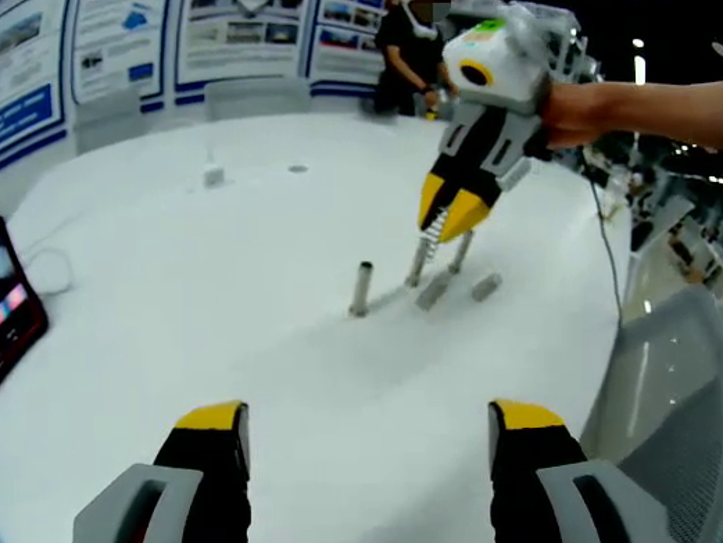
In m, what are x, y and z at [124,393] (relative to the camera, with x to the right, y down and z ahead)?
(-0.189, 0.098, 0.163)

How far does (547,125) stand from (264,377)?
30.7 cm

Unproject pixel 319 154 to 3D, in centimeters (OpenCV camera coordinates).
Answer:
(-9.4, -26.2, 62.3)

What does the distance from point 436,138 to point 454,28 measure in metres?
2.609

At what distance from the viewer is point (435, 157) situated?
765 millimetres

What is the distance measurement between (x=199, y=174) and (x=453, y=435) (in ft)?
1.843

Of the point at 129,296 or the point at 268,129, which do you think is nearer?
the point at 129,296

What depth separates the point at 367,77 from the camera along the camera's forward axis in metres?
2.196

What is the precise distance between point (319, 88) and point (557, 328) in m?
2.397

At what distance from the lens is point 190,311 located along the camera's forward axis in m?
0.243

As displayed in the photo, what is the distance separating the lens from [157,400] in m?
0.170

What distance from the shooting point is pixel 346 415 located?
19.7 centimetres

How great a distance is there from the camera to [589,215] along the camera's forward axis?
27.56 inches

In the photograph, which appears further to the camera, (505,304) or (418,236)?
(418,236)

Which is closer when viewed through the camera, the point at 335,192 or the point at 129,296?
the point at 129,296

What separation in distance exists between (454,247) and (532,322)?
0.498ft

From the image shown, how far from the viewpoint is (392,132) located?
3.067 ft

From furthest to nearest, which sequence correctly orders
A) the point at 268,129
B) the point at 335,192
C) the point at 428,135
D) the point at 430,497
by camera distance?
the point at 428,135 → the point at 268,129 → the point at 335,192 → the point at 430,497

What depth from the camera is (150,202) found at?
0.380 meters

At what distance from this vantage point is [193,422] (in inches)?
2.88

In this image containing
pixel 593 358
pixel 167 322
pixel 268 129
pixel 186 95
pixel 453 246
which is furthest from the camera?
pixel 186 95

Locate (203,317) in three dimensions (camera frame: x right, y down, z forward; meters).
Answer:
(-0.145, 0.042, 0.241)

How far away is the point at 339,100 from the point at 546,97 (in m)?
2.455
